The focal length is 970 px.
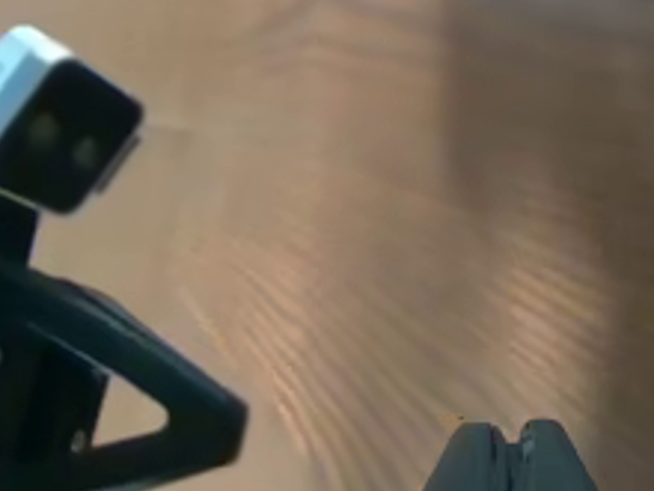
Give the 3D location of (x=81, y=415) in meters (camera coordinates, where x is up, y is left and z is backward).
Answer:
(-0.043, 0.061, -0.270)

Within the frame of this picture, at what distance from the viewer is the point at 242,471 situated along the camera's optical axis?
0.605 metres

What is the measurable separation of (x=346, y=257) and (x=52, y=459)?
0.788ft

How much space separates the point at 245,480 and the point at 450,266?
27.5 cm

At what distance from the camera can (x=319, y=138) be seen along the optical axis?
0.541 meters

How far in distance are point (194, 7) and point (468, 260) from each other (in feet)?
1.913

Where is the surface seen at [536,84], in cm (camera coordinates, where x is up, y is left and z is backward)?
(5.5, -7.2, -32.0)

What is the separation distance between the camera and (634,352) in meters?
0.254

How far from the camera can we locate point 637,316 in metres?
0.254

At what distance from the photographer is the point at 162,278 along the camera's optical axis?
0.897m

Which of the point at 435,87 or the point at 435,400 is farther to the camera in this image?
the point at 435,87

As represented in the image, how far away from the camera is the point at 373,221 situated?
1.478 ft

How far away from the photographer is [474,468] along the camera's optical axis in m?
0.084

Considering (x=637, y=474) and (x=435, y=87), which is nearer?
(x=637, y=474)

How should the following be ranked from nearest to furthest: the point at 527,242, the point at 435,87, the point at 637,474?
the point at 637,474, the point at 527,242, the point at 435,87

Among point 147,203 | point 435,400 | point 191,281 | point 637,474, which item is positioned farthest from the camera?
point 147,203

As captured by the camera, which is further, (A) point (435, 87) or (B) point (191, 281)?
(B) point (191, 281)

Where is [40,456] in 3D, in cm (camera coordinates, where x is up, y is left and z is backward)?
(-5.2, 7.0, -26.7)

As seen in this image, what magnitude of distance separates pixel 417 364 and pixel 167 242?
537 mm

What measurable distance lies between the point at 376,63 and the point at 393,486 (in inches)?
7.85

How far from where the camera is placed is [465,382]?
0.346 metres

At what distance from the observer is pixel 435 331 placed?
0.375m
